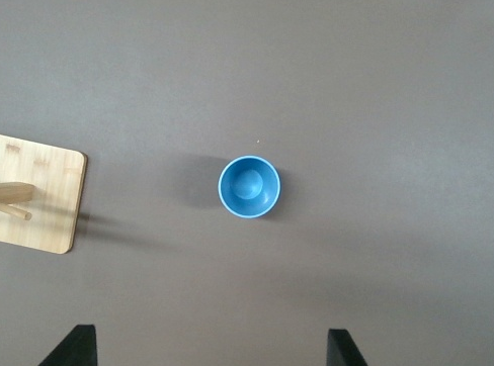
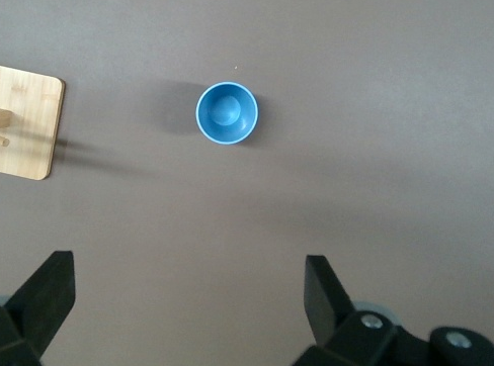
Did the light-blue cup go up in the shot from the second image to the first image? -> no
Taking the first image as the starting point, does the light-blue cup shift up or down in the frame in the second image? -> up
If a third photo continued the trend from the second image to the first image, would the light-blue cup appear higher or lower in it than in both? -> lower
